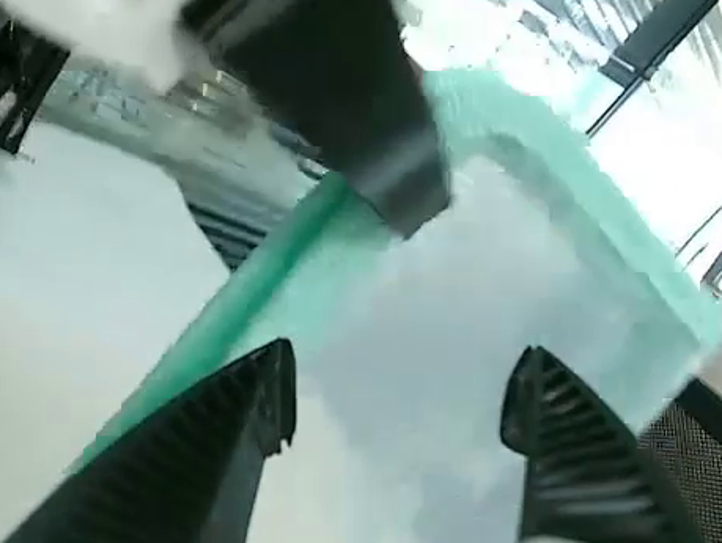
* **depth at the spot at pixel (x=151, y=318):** 54.6 cm.
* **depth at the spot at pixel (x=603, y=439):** 10.2 cm.
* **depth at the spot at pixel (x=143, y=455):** 9.8 cm.
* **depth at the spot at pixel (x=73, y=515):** 8.5 cm.
